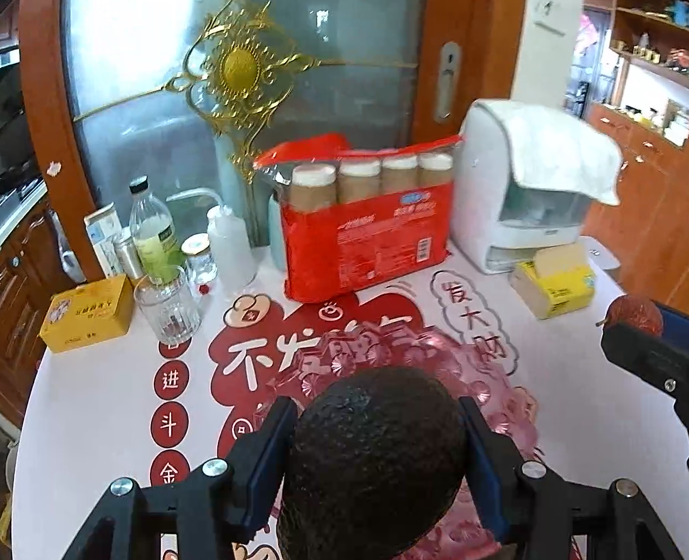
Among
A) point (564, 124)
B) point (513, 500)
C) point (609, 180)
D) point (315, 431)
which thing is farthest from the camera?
point (609, 180)

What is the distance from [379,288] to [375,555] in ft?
1.542

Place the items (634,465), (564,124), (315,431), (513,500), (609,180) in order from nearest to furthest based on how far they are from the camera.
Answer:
(513,500)
(315,431)
(634,465)
(564,124)
(609,180)

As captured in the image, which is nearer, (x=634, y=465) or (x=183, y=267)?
(x=634, y=465)

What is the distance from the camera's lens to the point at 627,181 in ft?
4.523

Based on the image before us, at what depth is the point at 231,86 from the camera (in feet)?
1.476

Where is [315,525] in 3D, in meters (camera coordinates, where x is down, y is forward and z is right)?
(0.062, 0.068, -0.009)

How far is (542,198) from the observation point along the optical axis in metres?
0.468

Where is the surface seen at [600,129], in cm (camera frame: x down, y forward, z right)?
(-101.4, 148.4, 155.4)

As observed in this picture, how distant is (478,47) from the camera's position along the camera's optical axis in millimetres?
457

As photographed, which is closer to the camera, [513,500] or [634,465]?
[513,500]

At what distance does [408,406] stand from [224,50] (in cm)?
55.4

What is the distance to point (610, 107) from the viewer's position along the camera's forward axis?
135.4cm

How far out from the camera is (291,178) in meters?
0.399

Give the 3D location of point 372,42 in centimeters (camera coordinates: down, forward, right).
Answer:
(-40.0, 45.4, 3.7)

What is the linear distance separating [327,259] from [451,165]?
246mm

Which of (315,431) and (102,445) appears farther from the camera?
(102,445)

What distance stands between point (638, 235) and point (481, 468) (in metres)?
2.125

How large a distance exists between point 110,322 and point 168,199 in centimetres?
23.6

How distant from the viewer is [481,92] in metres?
0.513

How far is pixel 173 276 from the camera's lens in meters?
0.501

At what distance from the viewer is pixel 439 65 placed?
1.588 feet

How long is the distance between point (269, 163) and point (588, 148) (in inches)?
19.73
